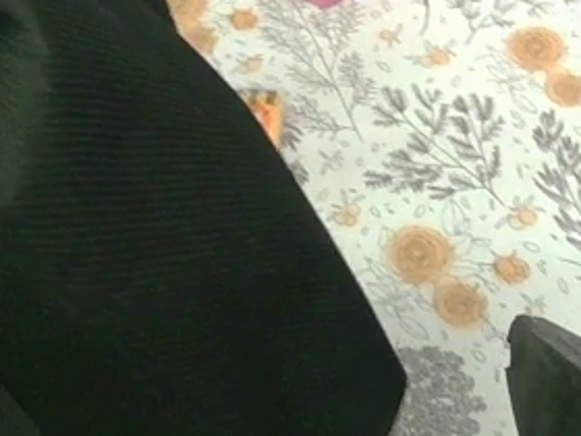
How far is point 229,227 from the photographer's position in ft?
0.42

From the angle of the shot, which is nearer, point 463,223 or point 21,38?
point 21,38

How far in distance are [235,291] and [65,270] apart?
2.8cm

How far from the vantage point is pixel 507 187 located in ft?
1.88

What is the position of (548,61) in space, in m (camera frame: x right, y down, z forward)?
(0.176, -0.107, 0.620)

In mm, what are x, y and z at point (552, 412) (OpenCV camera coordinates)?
(37, 28, 128)

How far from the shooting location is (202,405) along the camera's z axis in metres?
0.13

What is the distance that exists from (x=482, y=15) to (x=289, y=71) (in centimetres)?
14.4

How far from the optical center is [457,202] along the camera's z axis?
1.868 feet

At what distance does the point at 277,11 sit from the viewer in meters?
0.67

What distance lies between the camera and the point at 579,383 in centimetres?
11.8

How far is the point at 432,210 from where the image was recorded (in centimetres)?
56.7

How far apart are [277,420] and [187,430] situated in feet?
0.06

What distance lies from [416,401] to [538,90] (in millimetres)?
235

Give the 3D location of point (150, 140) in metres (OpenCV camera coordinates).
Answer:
(-0.019, -0.010, 0.119)

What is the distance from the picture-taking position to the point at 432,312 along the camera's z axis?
53.2cm

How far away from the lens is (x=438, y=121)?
603 millimetres

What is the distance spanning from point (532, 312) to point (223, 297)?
0.43 meters

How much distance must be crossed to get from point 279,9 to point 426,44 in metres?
0.11
